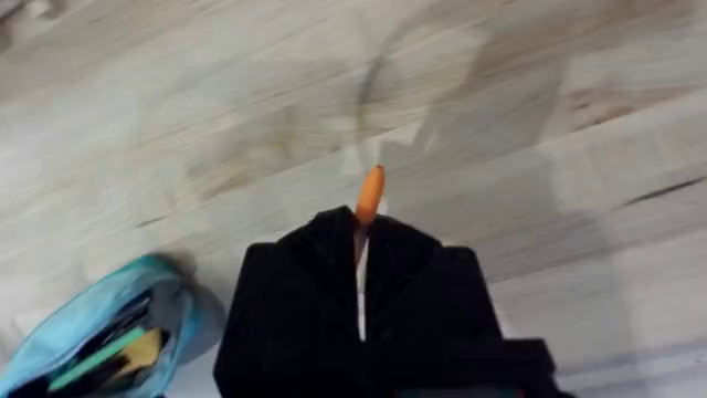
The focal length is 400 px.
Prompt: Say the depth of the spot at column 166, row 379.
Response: roughly 30.5 cm

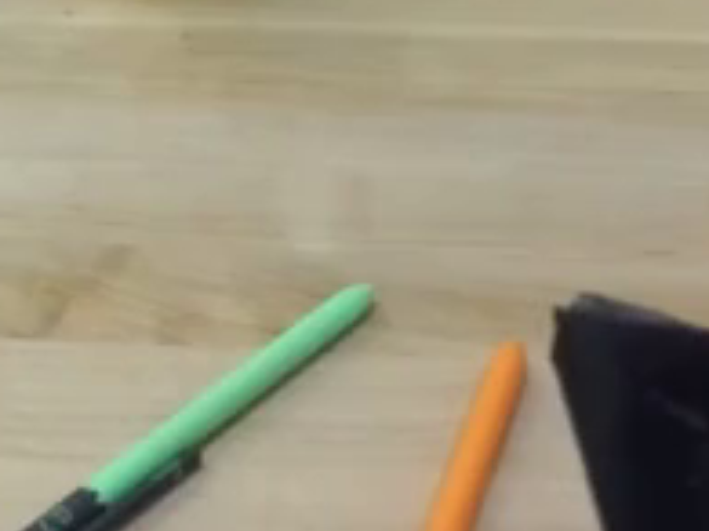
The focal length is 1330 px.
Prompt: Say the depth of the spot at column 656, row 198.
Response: roughly 46.4 cm

